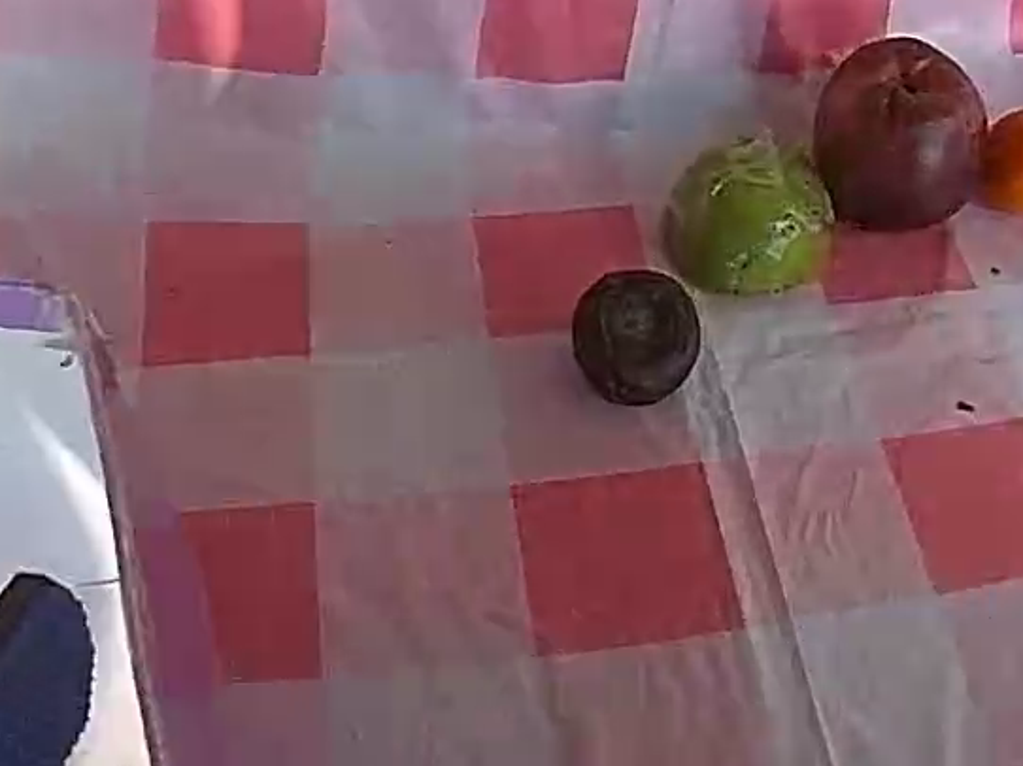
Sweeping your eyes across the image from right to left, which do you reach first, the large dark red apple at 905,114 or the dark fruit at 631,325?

The large dark red apple.

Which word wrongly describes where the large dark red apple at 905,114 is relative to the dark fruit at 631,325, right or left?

Left.

